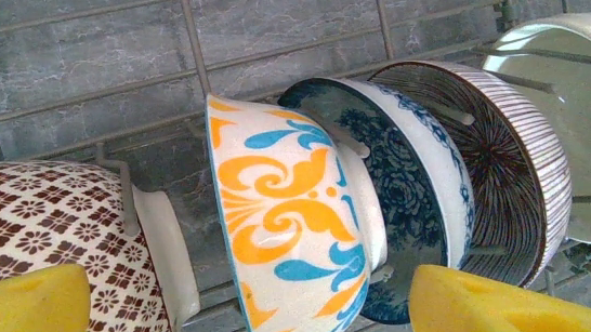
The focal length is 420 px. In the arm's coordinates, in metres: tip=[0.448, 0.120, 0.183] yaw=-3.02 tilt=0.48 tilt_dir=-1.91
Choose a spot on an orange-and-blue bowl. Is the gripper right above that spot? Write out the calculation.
Orange-and-blue bowl: at (289, 249)
Going straight down, the gripper lands at: (226, 242)
Error right in the image ≈ 0.020 m
Error up in the image ≈ -0.003 m
Image right, in the arm's axes = (cos(yaw), sin(yaw)) = (cos(-3.02), sin(-3.02)) = (-0.993, -0.121)
Image up, in the arm's axes = (-sin(yaw), cos(yaw)) = (0.121, -0.993)
Move = error right × image right + error up × image up = 0.020 × (-0.993, -0.121) + (-0.003) × (0.121, -0.993) = (-0.020, 0.001) m
Goal = tip + move = (0.448, 0.120) + (-0.020, 0.001) = (0.428, 0.121) m
Length of the move = √((-0.020)² + 0.001²) = 0.02002 m
Lined up (within 0.02 m)? 0.02002 ≥ 0.02, so no
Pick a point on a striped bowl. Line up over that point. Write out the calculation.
Striped bowl: at (511, 161)
Going straight down, the gripper lands at: (226, 242)
Error right in the image ≈ 0.108 m
Error up in the image ≈ 0.020 m
Image right, in the arm's axes = (cos(yaw), sin(yaw)) = (cos(-3.02), sin(-3.02)) = (-0.993, -0.121)
Image up, in the arm's axes = (-sin(yaw), cos(yaw)) = (0.121, -0.993)
Move = error right × image right + error up × image up = 0.108 × (-0.993, -0.121) + 0.020 × (0.121, -0.993) = (-0.105, -0.033) m
Goal = tip + move = (0.448, 0.120) + (-0.105, -0.033) = (0.343, 0.087) m
Length of the move = √((-0.105)² + (-0.033)²) = 0.110 m
Lined up already (within 0.02 m)? 0.110 ≥ 0.02, so no
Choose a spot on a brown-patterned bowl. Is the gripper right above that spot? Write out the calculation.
Brown-patterned bowl: at (62, 238)
Going straight down, the gripper lands at: (226, 242)
Error right in the image ≈ -0.048 m
Error up in the image ≈ 0.001 m
Image right, in the arm's axes = (cos(yaw), sin(yaw)) = (cos(-3.02), sin(-3.02)) = (-0.993, -0.121)
Image up, in the arm's axes = (-sin(yaw), cos(yaw)) = (0.121, -0.993)
Move = error right × image right + error up × image up = -0.048 × (-0.993, -0.121) + 0.001 × (0.121, -0.993) = (0.048, 0.005) m
Goal = tip + move = (0.448, 0.120) + (0.048, 0.005) = (0.496, 0.125) m
Length of the move = √(0.048² + 0.005²) = 0.048 m
Lined up (within 0.02 m)? 0.048 ≥ 0.02, so no
